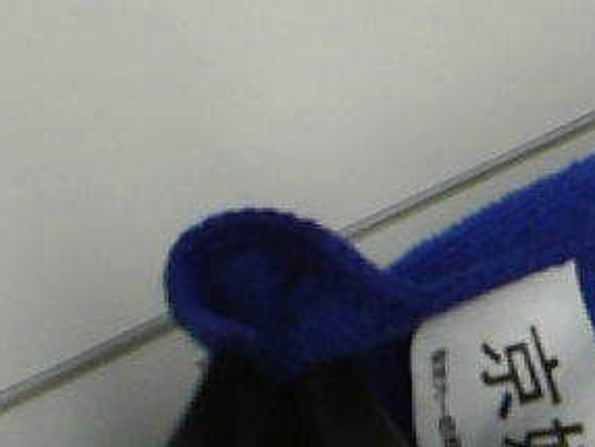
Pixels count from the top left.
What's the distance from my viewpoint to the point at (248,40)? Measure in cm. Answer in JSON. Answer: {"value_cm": 24.7}
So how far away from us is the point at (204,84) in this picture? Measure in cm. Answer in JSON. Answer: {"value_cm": 24.0}
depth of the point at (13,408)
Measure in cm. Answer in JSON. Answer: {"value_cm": 20.2}
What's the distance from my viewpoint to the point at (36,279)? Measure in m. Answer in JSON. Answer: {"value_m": 0.215}
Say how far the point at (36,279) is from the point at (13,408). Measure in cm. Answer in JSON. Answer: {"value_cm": 2.7}
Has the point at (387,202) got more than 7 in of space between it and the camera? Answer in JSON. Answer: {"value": true}
